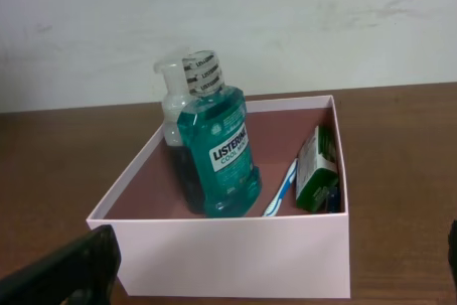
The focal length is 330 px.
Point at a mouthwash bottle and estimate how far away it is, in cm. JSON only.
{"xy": [213, 114], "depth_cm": 28.8}
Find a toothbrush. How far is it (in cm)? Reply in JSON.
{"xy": [276, 204], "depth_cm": 35.3}
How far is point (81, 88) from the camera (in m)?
0.695
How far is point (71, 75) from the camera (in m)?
0.683
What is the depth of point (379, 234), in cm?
30.9
